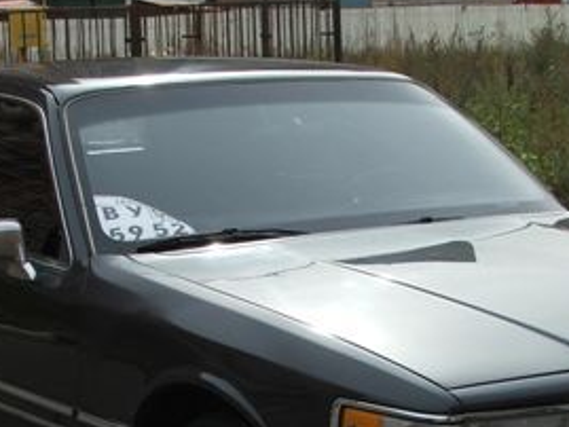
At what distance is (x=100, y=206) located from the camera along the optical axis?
493 centimetres

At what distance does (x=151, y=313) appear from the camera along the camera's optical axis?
4.42 metres

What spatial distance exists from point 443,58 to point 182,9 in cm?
397

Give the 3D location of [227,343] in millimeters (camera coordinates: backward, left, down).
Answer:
(-4100, 153, 349)

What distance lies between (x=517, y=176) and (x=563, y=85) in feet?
40.9

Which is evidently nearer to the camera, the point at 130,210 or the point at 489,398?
the point at 489,398

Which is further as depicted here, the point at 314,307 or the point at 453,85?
the point at 453,85

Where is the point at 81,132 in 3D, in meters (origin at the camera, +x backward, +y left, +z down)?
(-5.15, 0.68, -0.27)

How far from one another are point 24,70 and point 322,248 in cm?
163

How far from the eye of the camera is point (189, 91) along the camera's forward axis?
538 cm

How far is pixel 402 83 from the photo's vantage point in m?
5.92

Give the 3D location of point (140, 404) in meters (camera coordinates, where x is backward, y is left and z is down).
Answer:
(-4.43, 0.42, 0.56)

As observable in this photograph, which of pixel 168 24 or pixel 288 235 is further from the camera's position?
pixel 168 24

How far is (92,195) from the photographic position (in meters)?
4.95

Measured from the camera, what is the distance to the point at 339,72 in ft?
19.0

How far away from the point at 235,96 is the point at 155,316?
126cm

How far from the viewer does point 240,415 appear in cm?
411

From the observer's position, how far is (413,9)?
3981cm

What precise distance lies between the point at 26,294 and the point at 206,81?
1.03m

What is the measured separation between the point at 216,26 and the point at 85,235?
15.0 m

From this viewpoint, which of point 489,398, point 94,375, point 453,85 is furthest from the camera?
point 453,85

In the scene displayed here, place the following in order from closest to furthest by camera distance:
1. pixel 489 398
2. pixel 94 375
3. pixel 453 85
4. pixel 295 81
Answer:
pixel 489 398
pixel 94 375
pixel 295 81
pixel 453 85

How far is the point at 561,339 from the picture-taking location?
12.5 feet
